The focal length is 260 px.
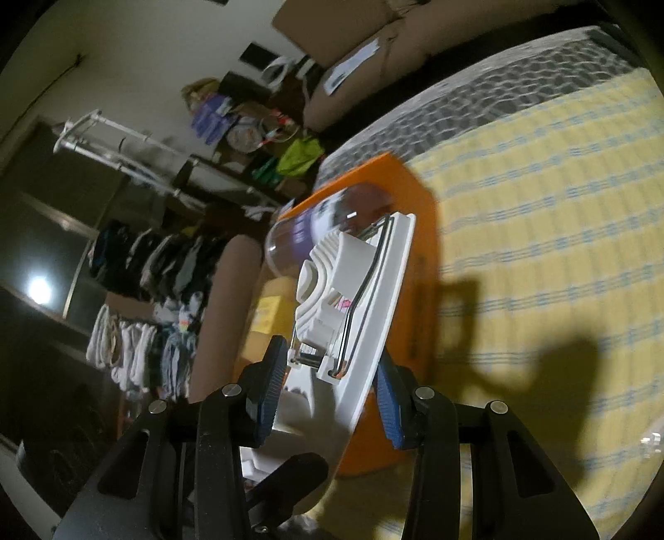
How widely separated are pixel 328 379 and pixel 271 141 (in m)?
1.335

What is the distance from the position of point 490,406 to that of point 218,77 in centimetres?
206.7

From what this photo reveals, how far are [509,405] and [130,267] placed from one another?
4.098 feet

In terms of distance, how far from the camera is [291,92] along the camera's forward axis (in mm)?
959

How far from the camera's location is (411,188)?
257 millimetres

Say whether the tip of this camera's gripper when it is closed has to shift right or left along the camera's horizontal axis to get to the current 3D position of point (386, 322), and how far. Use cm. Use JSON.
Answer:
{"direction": "right", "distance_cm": 2.6}

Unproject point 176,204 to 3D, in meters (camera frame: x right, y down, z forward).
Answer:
(-0.695, -0.333, 1.018)

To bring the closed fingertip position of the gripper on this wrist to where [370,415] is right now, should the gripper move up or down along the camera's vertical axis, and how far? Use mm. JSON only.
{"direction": "down", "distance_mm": 67}

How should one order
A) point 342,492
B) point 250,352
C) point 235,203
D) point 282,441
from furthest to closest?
point 235,203 > point 250,352 > point 342,492 > point 282,441

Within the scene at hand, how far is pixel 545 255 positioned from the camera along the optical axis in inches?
6.25

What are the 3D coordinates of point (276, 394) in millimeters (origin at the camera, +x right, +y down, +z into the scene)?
(-19, 46, 90)

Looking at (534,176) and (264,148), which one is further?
(264,148)

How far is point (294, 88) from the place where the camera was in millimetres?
976

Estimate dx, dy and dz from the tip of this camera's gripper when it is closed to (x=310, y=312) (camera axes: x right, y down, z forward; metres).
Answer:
(-0.010, -0.016, 0.013)

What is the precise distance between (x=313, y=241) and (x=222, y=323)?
66.5 cm

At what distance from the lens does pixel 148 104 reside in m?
1.218

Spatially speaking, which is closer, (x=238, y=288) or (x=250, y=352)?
(x=250, y=352)

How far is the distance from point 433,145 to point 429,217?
0.142 m

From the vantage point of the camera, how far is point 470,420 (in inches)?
2.56

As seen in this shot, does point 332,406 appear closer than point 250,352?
Yes

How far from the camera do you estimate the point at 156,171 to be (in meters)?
1.304

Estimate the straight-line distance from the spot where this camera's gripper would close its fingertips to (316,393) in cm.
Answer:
2.5

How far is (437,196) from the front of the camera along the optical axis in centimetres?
27.5

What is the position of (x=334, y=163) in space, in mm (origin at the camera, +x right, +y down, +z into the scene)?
(19, -250, 531)

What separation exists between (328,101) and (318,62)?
585 mm

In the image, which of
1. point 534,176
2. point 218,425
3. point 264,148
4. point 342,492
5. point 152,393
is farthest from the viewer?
point 264,148

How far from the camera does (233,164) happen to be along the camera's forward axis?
1650 mm
